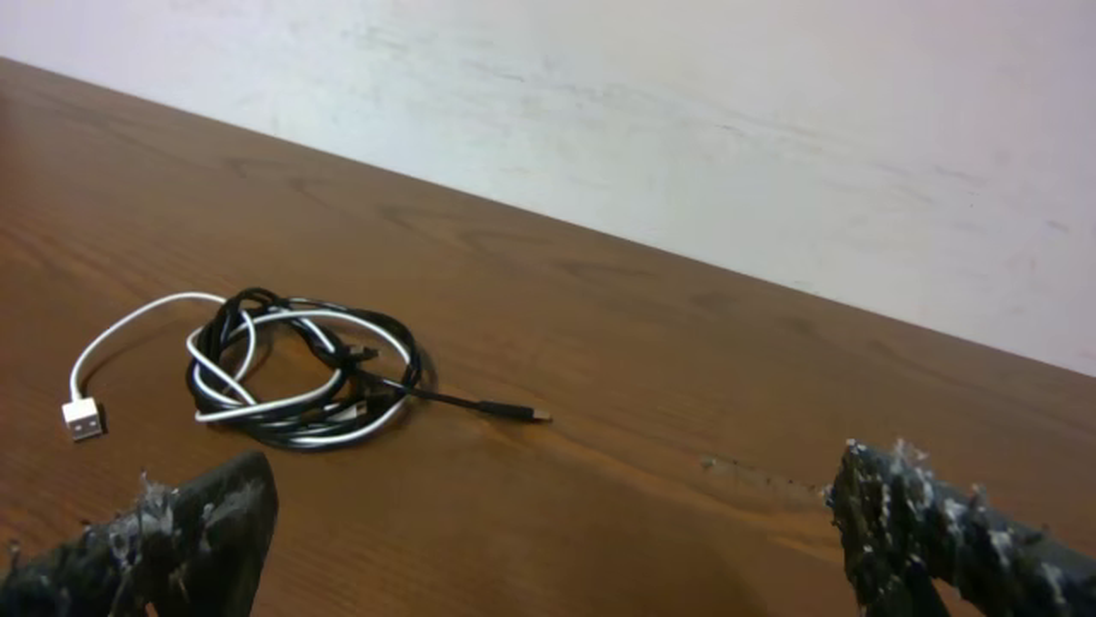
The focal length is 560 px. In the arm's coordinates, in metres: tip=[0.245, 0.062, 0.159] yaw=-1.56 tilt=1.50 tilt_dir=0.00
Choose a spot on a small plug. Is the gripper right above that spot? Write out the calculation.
Small plug: pixel (81, 410)
Going straight down, the gripper lands: below the image
Gap right in the image ≈ -0.224 m
Gap up in the image ≈ 0.157 m
Image right, in the arm's axes = (cos(yaw), sin(yaw)) = (cos(-1.56), sin(-1.56)) = (0.011, -1.000)
Image up, in the arm's axes = (-sin(yaw), cos(yaw)) = (1.000, 0.011)
Move = gap right × image right + gap up × image up = -0.224 × (0.011, -1.000) + 0.157 × (1.000, 0.011) = (0.155, 0.226) m
Goal = tip + move = (0.245, 0.062) + (0.155, 0.226) = (0.400, 0.288) m
Length of the move = √(0.155² + 0.226²) = 0.274 m
Lined up (within 0.02 m)? 0.274 ≥ 0.02, so no
